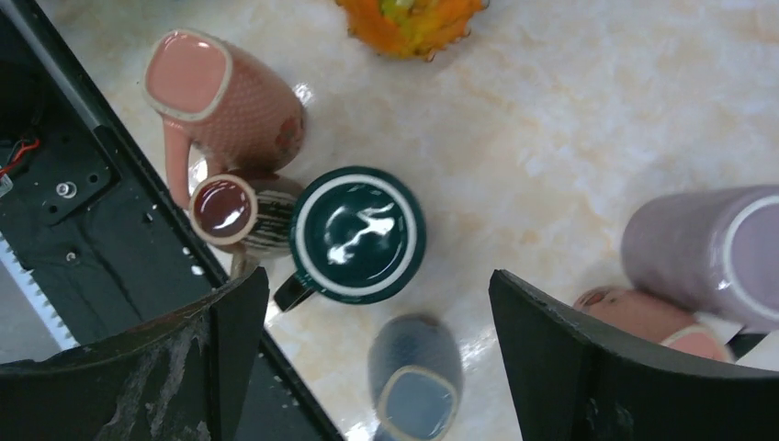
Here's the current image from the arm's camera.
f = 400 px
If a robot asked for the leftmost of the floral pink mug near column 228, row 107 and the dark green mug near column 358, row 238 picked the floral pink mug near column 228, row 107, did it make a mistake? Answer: no
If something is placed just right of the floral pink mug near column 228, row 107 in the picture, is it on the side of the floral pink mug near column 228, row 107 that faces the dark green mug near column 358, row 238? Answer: yes
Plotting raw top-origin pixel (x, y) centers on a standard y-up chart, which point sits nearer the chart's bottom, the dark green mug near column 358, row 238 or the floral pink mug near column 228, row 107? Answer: the floral pink mug
